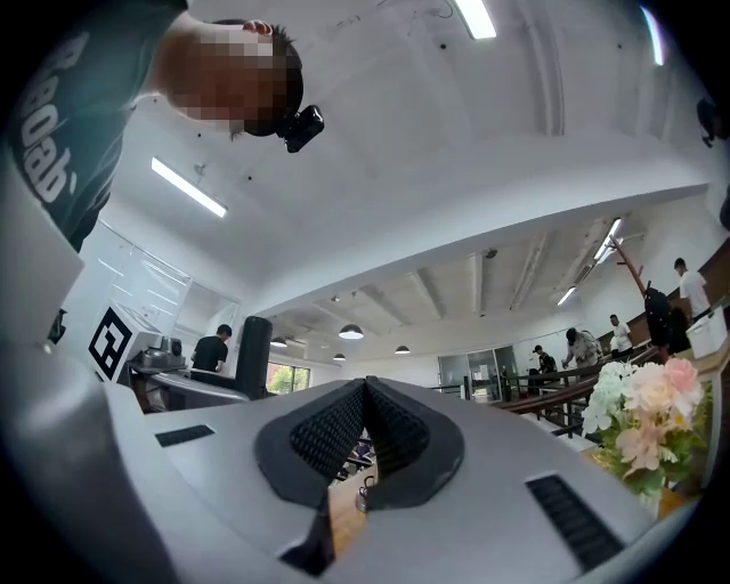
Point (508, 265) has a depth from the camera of 349.8 centimetres.
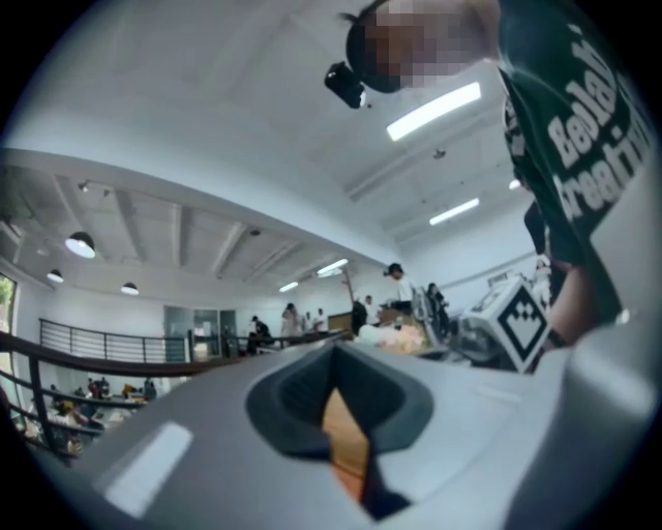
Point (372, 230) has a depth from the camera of 332.5 centimetres.
